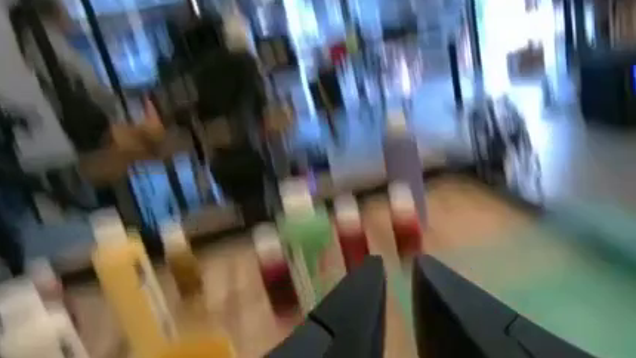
farther from lens, the point at (x=53, y=135) or the point at (x=564, y=96)	The point at (x=564, y=96).
farther from lens, the point at (x=104, y=129) or the point at (x=31, y=352)	The point at (x=104, y=129).
farther from lens, the point at (x=556, y=246) or the point at (x=490, y=70)	The point at (x=490, y=70).
